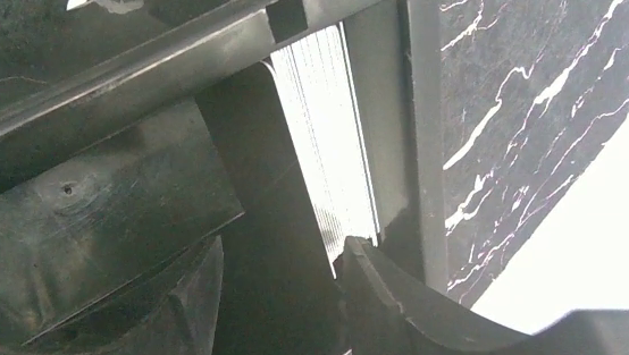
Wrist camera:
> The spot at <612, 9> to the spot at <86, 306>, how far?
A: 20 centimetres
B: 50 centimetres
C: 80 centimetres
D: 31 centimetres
D: 31 centimetres
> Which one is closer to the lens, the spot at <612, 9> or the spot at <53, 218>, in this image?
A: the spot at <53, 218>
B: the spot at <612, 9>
A: the spot at <53, 218>
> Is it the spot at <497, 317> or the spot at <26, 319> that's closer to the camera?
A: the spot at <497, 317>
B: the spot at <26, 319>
B: the spot at <26, 319>
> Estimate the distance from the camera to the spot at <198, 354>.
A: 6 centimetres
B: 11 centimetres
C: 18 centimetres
B: 11 centimetres
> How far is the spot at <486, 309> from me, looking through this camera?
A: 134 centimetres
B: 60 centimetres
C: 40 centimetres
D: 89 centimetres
C: 40 centimetres
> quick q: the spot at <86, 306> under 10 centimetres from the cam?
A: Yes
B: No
B: No
